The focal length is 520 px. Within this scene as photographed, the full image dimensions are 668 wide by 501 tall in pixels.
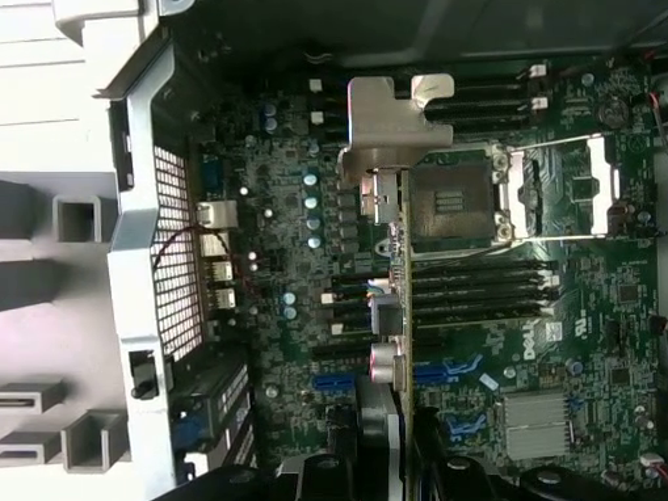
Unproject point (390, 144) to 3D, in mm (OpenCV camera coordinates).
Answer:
(14, -26, 129)

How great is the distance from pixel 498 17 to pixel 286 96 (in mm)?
139

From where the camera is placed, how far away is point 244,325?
35.1 cm

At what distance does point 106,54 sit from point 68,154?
0.639ft

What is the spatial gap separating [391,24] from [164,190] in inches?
5.99

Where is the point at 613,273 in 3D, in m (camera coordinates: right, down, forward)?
(0.193, 0.016, 0.347)

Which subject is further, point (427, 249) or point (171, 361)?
point (427, 249)

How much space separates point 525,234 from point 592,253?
0.055 metres

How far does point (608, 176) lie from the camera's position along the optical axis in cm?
29.4

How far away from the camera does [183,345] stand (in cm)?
28.1

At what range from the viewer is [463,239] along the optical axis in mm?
347

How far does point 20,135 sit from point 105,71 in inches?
8.43

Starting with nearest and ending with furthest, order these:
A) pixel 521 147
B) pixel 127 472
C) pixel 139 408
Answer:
pixel 139 408 < pixel 521 147 < pixel 127 472

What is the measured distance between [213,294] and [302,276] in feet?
0.196

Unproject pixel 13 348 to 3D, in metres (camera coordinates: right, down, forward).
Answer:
(-0.227, 0.070, 0.369)

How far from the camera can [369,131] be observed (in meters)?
0.128

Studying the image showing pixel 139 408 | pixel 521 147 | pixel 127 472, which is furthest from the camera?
pixel 127 472

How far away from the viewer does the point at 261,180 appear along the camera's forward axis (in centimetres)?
34.9

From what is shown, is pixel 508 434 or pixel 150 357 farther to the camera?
pixel 508 434

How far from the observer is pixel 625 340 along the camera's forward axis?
13.69 inches

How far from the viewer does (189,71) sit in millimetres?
244

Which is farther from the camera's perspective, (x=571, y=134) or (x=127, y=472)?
(x=127, y=472)

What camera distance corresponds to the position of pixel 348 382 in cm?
34.4
